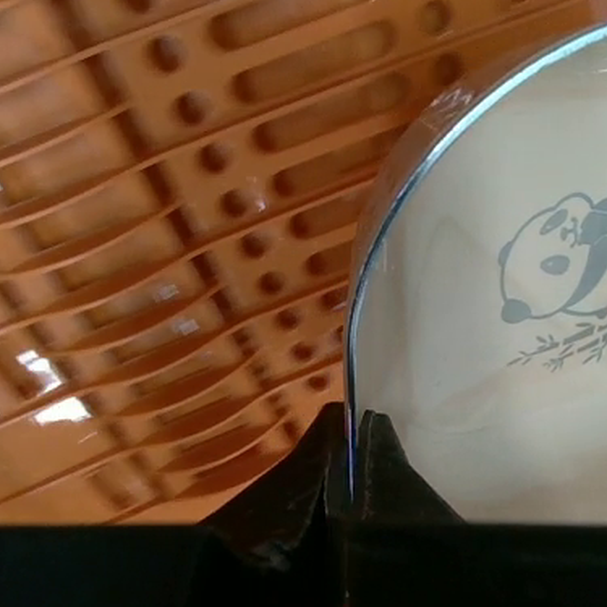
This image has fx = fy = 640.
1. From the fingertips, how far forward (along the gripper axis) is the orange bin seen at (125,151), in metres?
0.079 metres in the pointing direction.
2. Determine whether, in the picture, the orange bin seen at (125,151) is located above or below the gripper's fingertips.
In the picture, the orange bin seen at (125,151) is above the gripper's fingertips.
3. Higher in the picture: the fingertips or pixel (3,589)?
The fingertips are higher in the picture.
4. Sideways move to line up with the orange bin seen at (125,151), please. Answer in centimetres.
Around 6.9 centimetres left.
